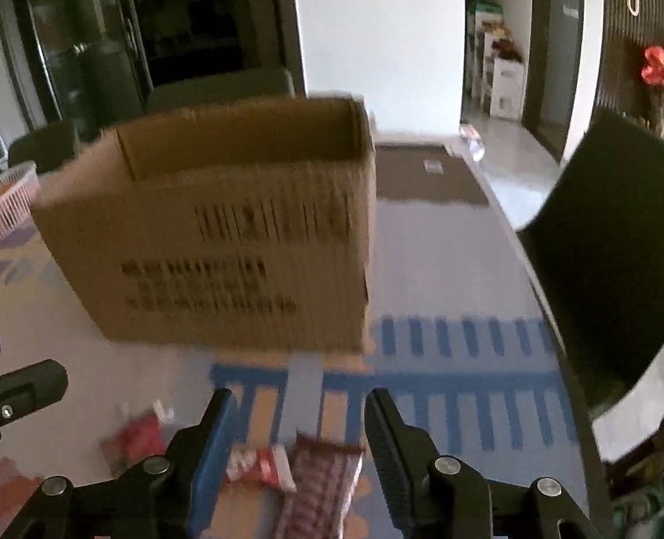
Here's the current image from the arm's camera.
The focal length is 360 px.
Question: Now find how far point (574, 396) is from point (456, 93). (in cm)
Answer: 129.3 cm.

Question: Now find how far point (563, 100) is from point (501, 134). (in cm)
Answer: 70.0 cm.

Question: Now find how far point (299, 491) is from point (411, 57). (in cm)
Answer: 136.3 cm.

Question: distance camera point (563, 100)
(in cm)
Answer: 233.7 cm.

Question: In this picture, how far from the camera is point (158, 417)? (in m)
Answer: 0.217 m.

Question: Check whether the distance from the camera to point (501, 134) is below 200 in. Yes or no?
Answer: Yes.

